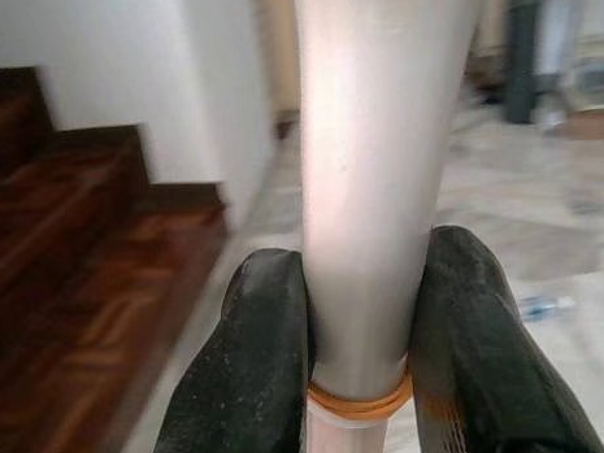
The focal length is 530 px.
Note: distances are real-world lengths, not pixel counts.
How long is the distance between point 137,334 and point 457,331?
0.949m

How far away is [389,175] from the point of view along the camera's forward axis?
7.1 cm

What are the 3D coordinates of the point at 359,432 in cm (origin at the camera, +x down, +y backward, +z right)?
(4.2, -10.5, 1.2)

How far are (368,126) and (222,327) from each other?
0.115 ft

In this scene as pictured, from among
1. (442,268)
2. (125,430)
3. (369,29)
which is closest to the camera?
(369,29)

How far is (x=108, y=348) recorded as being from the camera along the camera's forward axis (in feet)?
3.027

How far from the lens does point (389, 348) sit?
3.50 inches

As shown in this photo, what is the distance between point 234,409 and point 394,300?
33 mm

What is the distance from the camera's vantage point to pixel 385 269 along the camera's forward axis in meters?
0.079

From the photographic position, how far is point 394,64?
6.4cm

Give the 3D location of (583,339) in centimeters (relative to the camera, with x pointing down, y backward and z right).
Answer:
(22.8, -103.7, 56.8)

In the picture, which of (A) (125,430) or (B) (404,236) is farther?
(A) (125,430)

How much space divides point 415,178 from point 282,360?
0.030 metres

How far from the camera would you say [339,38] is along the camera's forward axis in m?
0.063

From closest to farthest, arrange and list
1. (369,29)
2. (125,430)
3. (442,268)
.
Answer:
(369,29), (442,268), (125,430)

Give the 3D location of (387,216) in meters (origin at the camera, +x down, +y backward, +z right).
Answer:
(-0.001, -0.074, 0.012)

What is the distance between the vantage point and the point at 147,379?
917mm

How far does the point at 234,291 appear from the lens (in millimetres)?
84

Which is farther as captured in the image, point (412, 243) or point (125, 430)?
point (125, 430)

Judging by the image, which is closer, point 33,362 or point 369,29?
point 369,29

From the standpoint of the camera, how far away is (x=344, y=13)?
0.202 ft

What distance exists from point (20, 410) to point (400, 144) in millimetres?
942
